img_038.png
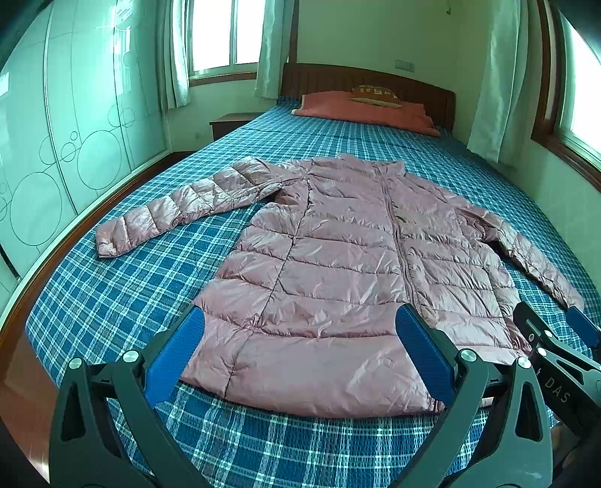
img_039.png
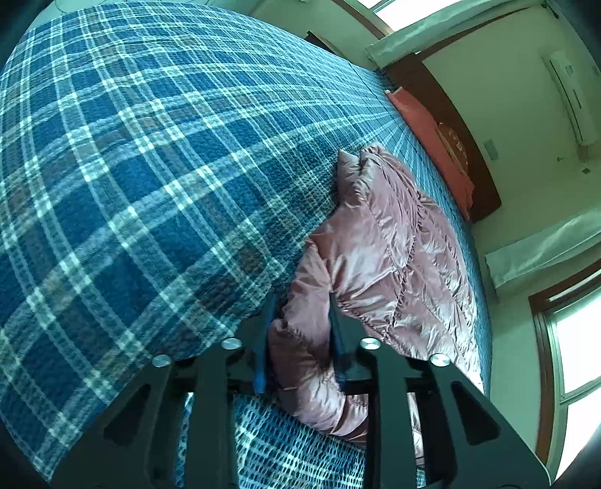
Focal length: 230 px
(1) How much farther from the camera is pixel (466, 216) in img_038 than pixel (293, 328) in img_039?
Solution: 0.368 m.
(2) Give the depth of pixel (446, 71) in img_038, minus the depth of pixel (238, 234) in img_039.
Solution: 1.111 m.
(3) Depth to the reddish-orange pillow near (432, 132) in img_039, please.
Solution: Roughly 1.176 m.
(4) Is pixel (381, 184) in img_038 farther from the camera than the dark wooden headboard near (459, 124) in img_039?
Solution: No.
